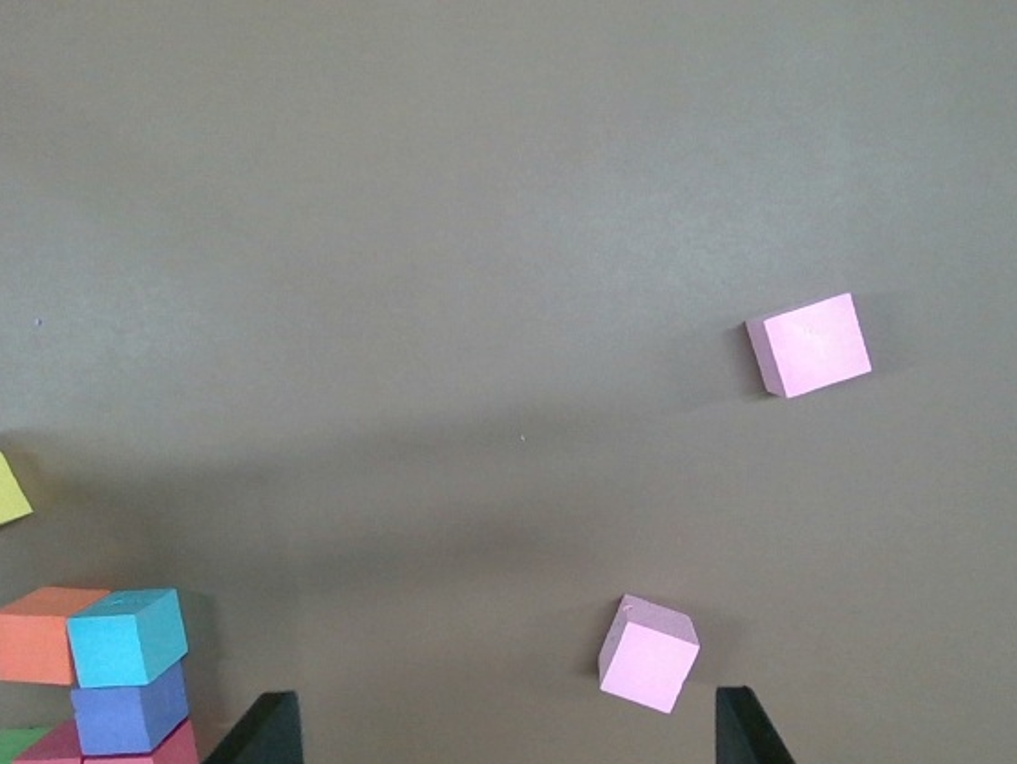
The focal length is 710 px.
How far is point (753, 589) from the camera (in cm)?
59.0
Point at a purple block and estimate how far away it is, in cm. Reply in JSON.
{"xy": [121, 719], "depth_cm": 57.2}
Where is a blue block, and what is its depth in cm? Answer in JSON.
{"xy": [128, 637], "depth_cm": 56.2}
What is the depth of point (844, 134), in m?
0.53
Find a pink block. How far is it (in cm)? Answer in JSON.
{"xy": [651, 642], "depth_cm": 53.8}
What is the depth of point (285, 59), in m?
0.54
